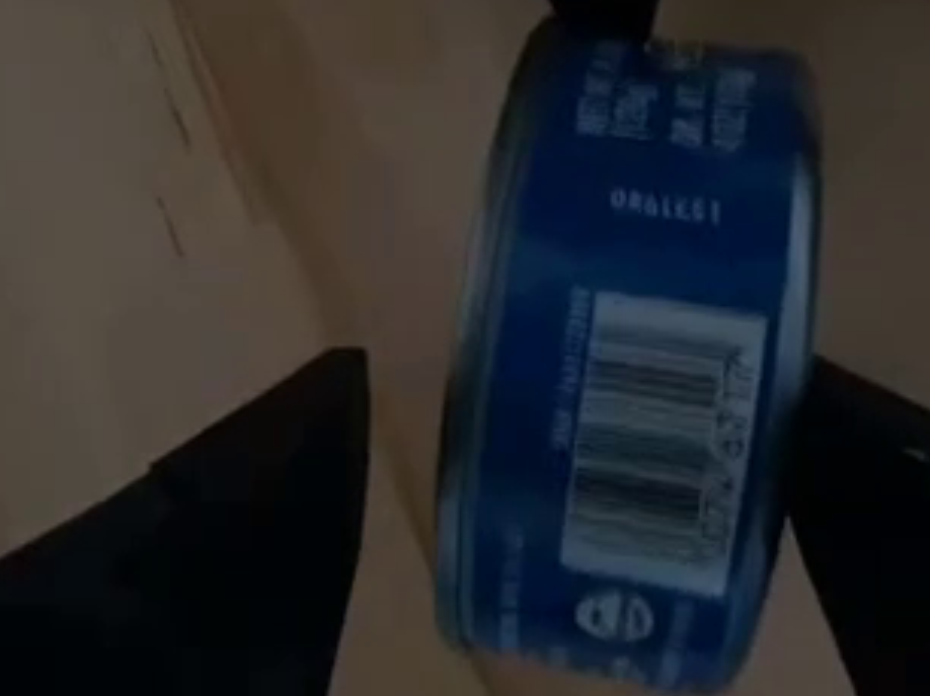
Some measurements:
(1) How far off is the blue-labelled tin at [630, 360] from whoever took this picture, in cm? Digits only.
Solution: 9.8
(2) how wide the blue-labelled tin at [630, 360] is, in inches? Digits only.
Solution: 1.4
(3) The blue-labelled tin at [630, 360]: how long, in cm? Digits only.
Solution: 7.0
